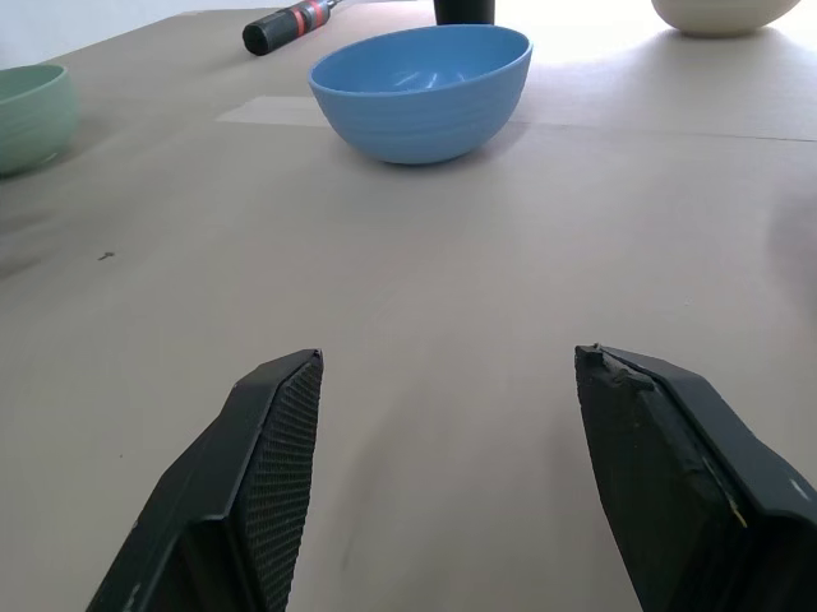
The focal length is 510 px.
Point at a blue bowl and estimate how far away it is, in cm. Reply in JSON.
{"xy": [452, 88], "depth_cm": 24.6}
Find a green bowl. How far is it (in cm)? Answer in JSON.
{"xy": [38, 102], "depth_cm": 35.9}
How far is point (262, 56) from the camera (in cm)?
54.7
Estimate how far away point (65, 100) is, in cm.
37.8
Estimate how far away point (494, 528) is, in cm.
11.8
